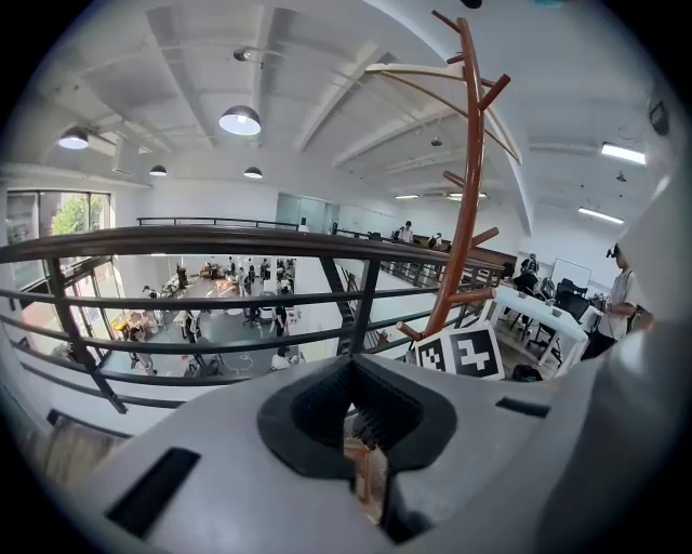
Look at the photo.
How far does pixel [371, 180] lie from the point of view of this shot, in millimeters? Around 6694 mm.
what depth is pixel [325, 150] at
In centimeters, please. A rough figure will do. Around 512 cm.
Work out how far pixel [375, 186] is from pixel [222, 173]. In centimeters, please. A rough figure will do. Around 625 cm.
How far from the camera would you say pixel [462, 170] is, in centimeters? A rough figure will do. Around 411 cm.
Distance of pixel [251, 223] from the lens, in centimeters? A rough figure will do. Around 551 cm.
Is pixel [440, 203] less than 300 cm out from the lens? No.
